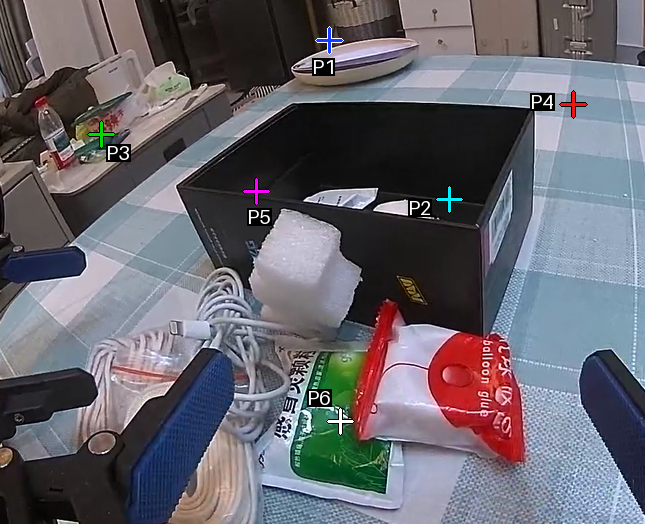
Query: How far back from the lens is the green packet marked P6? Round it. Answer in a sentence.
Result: Along the camera's viewing axis, the green packet marked P6 is 16 centimeters out.
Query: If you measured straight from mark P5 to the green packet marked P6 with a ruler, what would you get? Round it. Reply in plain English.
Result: Straight-line distance, mark P5 to the green packet marked P6: 17 centimeters.
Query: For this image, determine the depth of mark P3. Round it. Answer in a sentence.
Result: The estimated depth of mark P3 from the camera is 115 centimeters.
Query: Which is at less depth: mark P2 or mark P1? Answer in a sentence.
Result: Between mark P2 and mark P1, the one more in the foreground is mark P2.
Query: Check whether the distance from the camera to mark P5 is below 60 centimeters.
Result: Yes
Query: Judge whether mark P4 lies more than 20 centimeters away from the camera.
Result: Yes
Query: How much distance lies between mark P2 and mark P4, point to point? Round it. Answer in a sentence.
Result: The segment joining mark P2 and mark P4 has a length of 23 centimeters.
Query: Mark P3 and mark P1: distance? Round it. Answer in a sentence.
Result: Mark P1 lies at a distance from mark P3 of about 158 centimeters.
